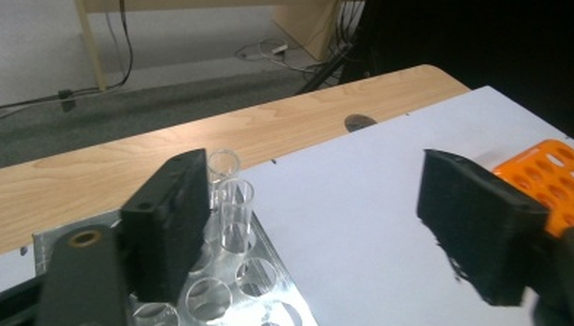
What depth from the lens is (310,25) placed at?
183.5 centimetres

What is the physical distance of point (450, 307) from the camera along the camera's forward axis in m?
0.234

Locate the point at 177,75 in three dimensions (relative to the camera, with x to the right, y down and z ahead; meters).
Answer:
(-0.545, -0.436, 1.567)

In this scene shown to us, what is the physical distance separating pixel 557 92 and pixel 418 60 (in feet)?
1.664

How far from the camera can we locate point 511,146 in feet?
1.288

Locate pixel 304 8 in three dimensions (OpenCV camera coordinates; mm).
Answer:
(100, -894, 1833)

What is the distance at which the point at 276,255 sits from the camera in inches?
6.23

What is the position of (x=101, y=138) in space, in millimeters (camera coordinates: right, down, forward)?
(-713, -96, 1201)

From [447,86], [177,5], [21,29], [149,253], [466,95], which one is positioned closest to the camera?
[149,253]

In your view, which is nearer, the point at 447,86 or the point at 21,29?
the point at 447,86

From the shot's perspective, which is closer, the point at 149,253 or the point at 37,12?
the point at 149,253

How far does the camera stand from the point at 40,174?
0.892 ft

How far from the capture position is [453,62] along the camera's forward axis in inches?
46.24

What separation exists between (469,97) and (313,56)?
60.04 inches

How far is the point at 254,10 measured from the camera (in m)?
2.265

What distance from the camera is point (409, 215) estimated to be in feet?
0.945

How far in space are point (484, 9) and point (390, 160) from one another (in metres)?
1.012

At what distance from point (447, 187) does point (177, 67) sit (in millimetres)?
1705

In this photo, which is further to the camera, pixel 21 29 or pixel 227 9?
pixel 227 9

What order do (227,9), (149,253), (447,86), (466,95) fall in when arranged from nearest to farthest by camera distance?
(149,253) < (466,95) < (447,86) < (227,9)

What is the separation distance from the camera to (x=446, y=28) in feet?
3.825

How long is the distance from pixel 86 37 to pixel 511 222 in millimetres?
1531

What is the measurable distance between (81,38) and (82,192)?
1784 millimetres
